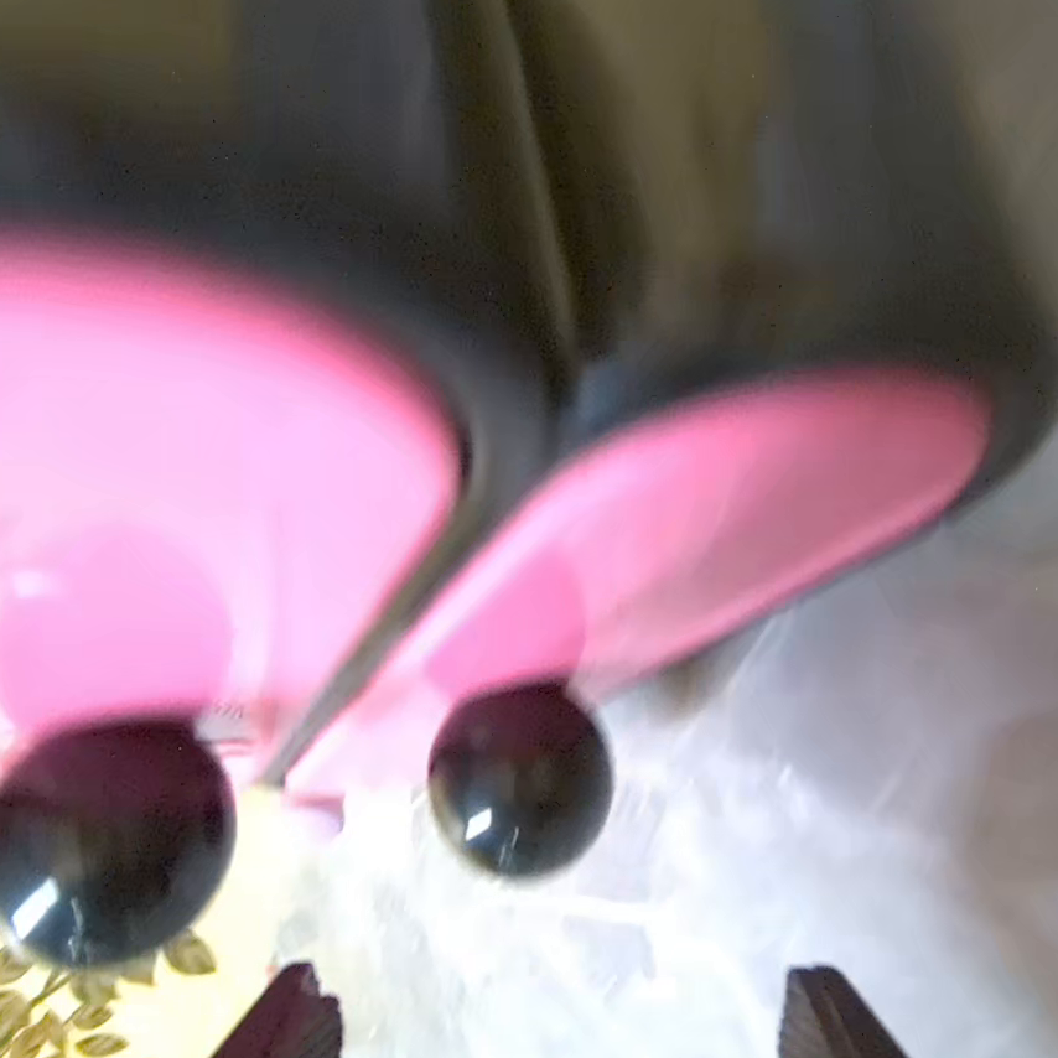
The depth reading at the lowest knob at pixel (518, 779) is 12.9 cm.
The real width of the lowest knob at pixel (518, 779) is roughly 3.0 cm.
